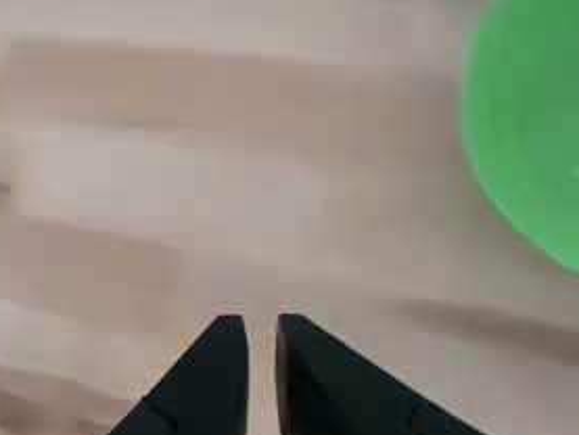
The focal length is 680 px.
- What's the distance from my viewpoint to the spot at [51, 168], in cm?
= 32.7
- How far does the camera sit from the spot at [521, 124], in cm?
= 26.8
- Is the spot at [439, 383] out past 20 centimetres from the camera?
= Yes
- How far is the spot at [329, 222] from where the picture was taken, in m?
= 0.289
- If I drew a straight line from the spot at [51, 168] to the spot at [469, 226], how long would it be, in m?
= 0.197
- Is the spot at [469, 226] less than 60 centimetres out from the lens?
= Yes
